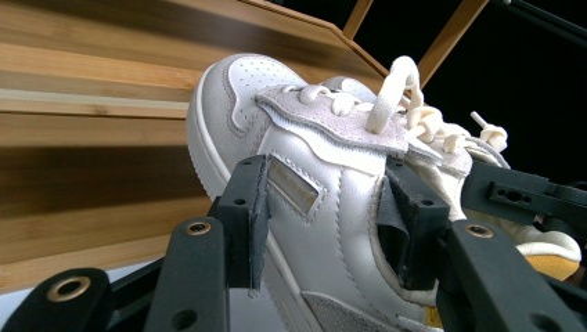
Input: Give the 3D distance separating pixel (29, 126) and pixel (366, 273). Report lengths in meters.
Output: The direct distance between pixel (29, 126) and pixel (366, 273) works out to 0.394 meters.
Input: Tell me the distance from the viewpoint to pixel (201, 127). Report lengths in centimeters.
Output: The camera sees pixel (201, 127) at a depth of 13.2 centimeters.
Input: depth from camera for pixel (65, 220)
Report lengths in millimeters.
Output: The distance between the lens and pixel (65, 220) is 270 millimeters.
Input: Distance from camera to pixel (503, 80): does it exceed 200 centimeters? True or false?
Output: False.
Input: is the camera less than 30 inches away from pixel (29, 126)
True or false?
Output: True.
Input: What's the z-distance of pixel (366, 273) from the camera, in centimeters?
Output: Pixel (366, 273) lies at roughly 8.4 centimeters from the camera.
